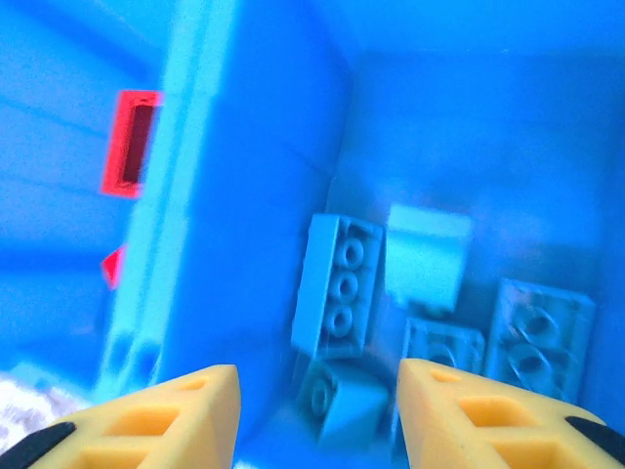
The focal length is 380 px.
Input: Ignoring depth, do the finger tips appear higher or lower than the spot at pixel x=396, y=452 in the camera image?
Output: In the camera image, the finger tips appear higher than the spot at pixel x=396, y=452.
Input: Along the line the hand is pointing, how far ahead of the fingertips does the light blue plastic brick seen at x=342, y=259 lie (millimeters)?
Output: 87 millimeters.
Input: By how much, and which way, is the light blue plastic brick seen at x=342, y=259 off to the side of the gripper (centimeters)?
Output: Best guess: 1.3 centimeters to the right.
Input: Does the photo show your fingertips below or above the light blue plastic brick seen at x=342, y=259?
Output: In the photo, the fingertips are below the light blue plastic brick seen at x=342, y=259.
